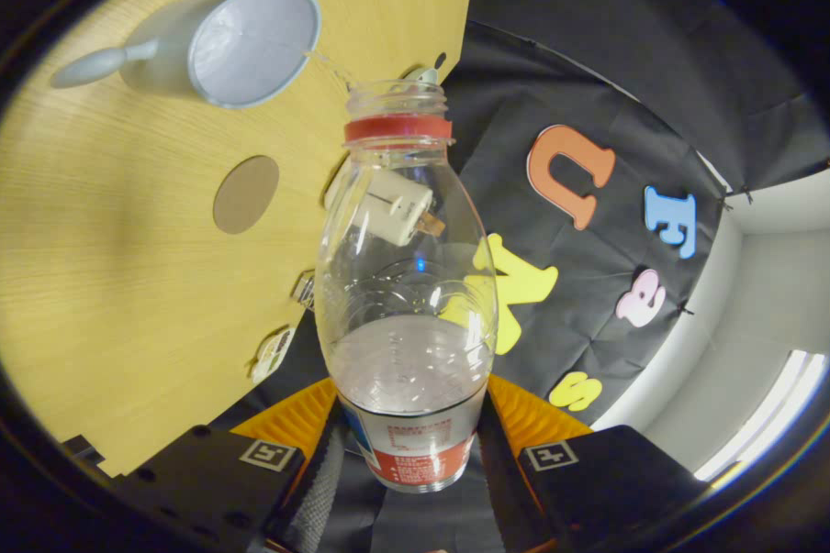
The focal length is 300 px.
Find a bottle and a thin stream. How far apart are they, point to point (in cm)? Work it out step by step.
Bottle: pixel (406, 284), depth ≈ 8.6 cm
Thin stream: pixel (330, 66), depth ≈ 30.4 cm
Offset across the image ≈ 31.4 cm
Depth offset = 30.4 − 8.6 = 21.8 cm
Distance = √(offset across the image² + depth offset²) = √(31.4² + 21.8²) = 38.2 cm
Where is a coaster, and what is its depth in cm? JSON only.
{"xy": [246, 194], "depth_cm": 32.8}
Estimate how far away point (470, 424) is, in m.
0.103
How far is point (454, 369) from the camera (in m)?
0.091
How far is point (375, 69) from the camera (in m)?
0.404
